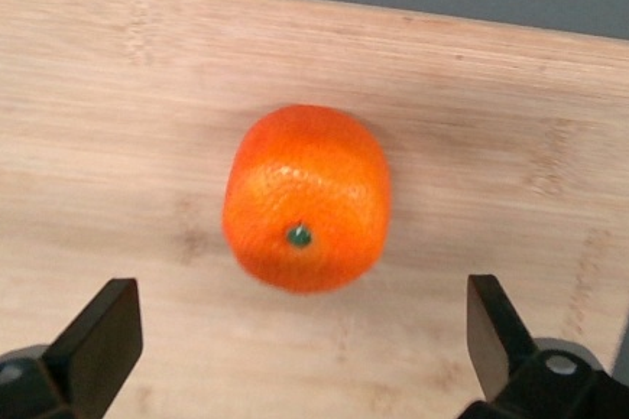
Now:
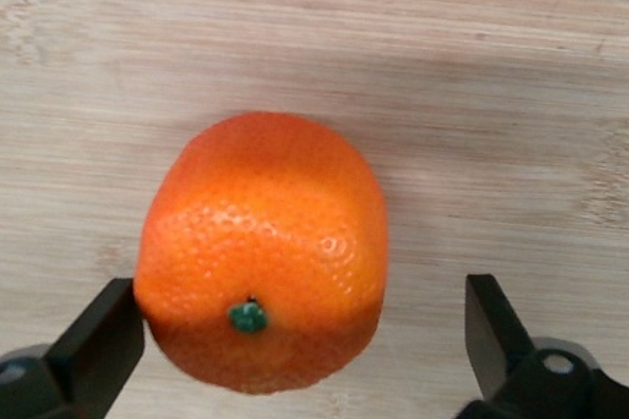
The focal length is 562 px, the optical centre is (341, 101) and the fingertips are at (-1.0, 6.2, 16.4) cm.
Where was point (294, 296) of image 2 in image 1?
[330, 223]
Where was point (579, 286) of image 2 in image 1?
[526, 241]
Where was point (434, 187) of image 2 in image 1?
[424, 163]
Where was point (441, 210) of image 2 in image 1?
[428, 180]
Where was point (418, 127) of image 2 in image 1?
[413, 120]
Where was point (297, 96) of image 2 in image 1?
[328, 94]
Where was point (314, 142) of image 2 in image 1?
[343, 126]
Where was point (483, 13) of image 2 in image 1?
[462, 41]
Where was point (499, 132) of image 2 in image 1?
[471, 125]
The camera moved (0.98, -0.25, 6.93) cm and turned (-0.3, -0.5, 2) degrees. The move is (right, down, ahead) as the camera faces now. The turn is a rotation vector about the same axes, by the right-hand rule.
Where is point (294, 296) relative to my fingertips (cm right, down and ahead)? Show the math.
Same point in image 1: (330, 223)
Lens distortion: small
Corrected for the turn = (330, 223) rotated by (0.3, 0.5, -2) degrees = (339, 220)
Disparity in y = 220 − 296 = -76 px
Pixels from centre = 220 − 101 = 119 px
Depth = (focal length × move down − pixels from centre × move ahead) ÷ disparity = (562 × (-0.25) − 119 × 6.93) ÷ (-76) = (-140.5 − 824.67) ÷ (-76) = -965.17 ÷ (-76) = 12.7 cm
Right of the camera = (x − centre x) × depth ÷ focal length = (294 − 341) × 12.7 ÷ 562 = -1.1 cm
Down from the camera = (y − centre y) × depth ÷ focal length = (296 − 101) × 12.7 ÷ 562 = 4.4 cm
From the fingertips = (right, down, depth) − fingertips = (-1.1, 4.4, 12.7) − (-1.0, 6.2, 16.4) = (-0.1, -1.8, -3.7) cm
Between the fingers? no
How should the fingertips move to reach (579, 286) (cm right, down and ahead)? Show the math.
Same point in image 1: (526, 241)
Lens distortion: small
Corrected for the turn = (526, 241) rotated by (0.3, 0.5, -2) degrees = (536, 232)
Disparity in y = 232 − 286 = -54 px
Pixels from centre = 232 − 101 = 131 px
Depth = (focal length × move down − pixels from centre × move ahead) ÷ disparity = (562 × (-0.25) − 131 × 6.93) ÷ (-54) = (-140.5 − 907.83) ÷ (-54) = -1048.33 ÷ (-54) = 19.4 cm
Right of the camera = (x − centre x) × depth ÷ focal length = (579 − 341) × 19.4 ÷ 562 = 8.2 cm
Down from the camera = (y − centre y) × depth ÷ focal length = (286 − 101) × 19.4 ÷ 562 = 6.4 cm
From the fingertips = (right, down, depth) − fingertips = (8.2, 6.4, 19.4) − (-1.0, 6.2, 16.4) = (9.2, 0.2, 3.0) cm
Between the fingers? no
